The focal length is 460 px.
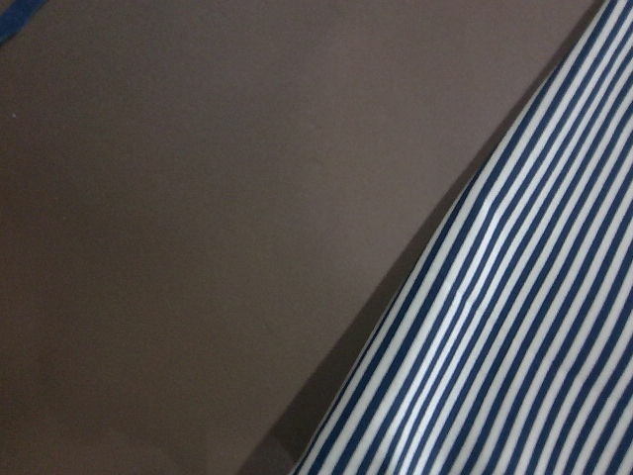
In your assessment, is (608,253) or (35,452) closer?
(35,452)

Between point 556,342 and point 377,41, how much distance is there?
13.8cm

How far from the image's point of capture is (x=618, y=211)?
0.182m

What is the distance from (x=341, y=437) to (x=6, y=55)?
0.193m

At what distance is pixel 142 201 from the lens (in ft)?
0.569

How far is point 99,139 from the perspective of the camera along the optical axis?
17.6 centimetres

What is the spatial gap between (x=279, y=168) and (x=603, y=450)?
16.0cm

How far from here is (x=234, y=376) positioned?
0.546ft

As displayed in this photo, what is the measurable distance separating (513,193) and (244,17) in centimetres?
12.8

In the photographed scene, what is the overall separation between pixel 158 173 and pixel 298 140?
0.180 feet

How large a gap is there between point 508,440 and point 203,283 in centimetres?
12.6

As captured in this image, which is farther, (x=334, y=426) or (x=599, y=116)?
(x=599, y=116)

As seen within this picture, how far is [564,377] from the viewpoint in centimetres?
17.1

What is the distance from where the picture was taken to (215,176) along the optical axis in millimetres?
176

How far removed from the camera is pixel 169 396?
164 millimetres

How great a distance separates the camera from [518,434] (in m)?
0.168

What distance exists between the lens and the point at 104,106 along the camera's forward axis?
6.99 inches

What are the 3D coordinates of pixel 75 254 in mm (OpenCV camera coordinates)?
(-89, 5, 169)

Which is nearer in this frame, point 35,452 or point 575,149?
point 35,452

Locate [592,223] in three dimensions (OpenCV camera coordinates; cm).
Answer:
(10.9, -0.7, 18.2)

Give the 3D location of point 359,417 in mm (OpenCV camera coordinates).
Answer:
(15, 63, 164)
